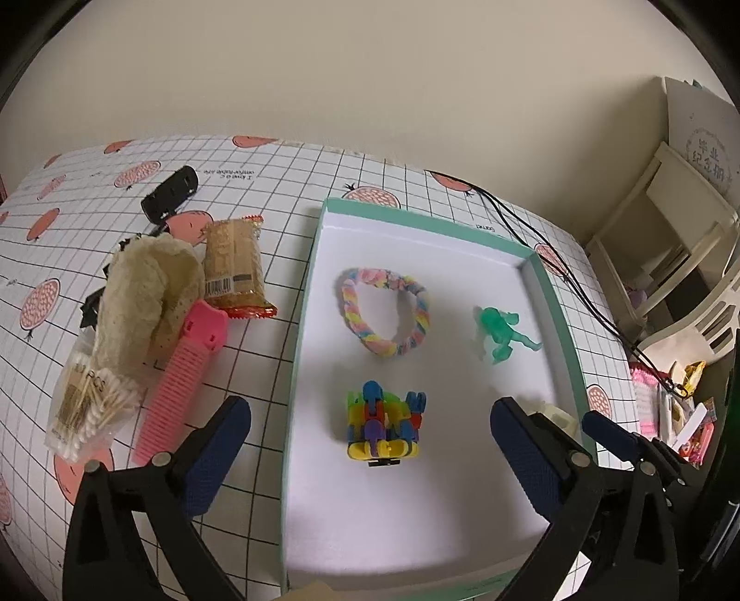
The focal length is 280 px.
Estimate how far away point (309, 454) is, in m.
0.148
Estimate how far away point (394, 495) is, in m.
0.146
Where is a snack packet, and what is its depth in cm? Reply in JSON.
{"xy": [232, 266], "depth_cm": 17.8}
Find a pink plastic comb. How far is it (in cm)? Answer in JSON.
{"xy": [204, 330], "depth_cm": 14.7}
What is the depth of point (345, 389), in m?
0.175
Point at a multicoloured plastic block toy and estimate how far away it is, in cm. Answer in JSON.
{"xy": [384, 426], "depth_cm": 13.3}
